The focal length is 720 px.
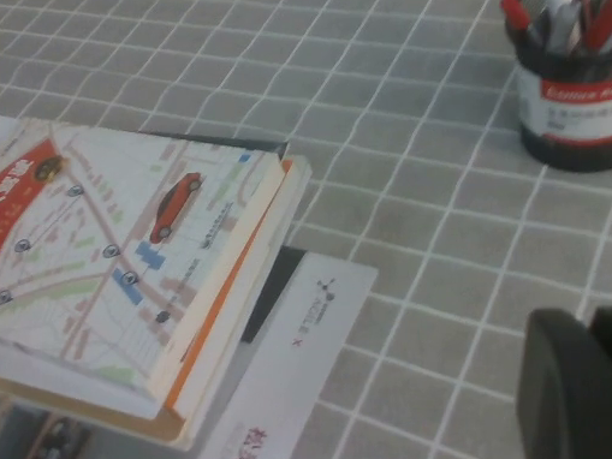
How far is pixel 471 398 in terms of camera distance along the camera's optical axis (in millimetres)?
401

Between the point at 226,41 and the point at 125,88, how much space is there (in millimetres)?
105

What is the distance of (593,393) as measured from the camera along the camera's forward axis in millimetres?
89

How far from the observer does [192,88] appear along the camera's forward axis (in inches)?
25.94

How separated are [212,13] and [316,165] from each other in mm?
262

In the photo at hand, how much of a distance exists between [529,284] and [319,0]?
1.232 ft

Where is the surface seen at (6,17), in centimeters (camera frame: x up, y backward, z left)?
(24.7, -85.2, 34.8)

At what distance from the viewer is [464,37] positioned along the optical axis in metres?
0.60

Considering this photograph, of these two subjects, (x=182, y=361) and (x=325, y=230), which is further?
(x=325, y=230)

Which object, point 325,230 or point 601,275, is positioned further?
point 325,230

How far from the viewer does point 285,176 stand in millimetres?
493

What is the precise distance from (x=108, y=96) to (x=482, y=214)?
0.39 m

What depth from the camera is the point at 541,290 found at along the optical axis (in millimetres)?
433

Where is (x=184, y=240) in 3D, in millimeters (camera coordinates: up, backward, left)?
(-7, -455, 76)

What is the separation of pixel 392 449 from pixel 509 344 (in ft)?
0.30

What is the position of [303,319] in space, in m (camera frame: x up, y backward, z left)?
(-0.057, -0.464, 0.002)

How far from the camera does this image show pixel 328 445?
406mm

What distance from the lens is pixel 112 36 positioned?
0.76 metres

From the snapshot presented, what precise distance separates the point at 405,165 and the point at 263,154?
0.11m

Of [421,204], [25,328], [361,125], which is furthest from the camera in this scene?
[361,125]

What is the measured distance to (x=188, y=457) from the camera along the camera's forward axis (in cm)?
42.5

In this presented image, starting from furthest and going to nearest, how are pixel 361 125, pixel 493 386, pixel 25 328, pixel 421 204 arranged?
pixel 361 125
pixel 421 204
pixel 25 328
pixel 493 386

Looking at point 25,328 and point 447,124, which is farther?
point 447,124
